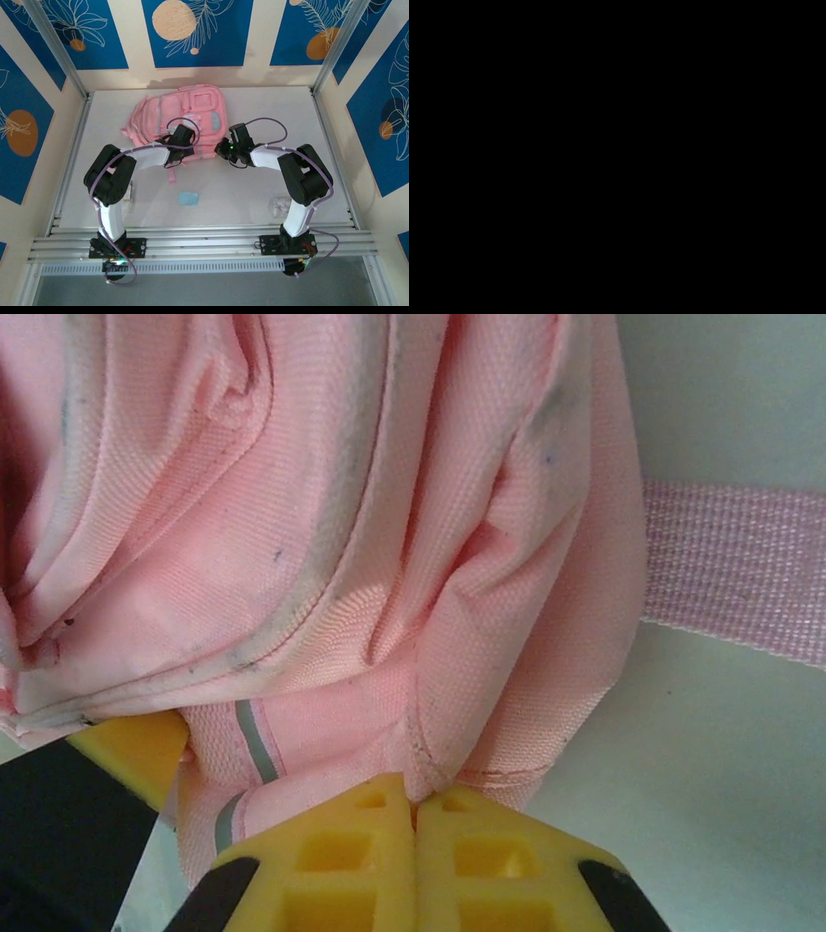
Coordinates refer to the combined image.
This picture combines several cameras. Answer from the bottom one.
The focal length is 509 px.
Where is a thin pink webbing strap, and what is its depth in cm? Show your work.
Pixel: (736, 589)
Opposite edges: (730, 641), (742, 487)
Size in pixels = √((742 - 730)² + (641 - 487)²) = 154 px
True size ≈ 2.5 cm
Depth = focal length × true size / size in pixels = 509 × 2.5 / 154 = 8.3 cm
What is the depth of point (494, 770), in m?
0.090
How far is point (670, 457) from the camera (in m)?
0.087
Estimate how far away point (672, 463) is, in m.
0.087
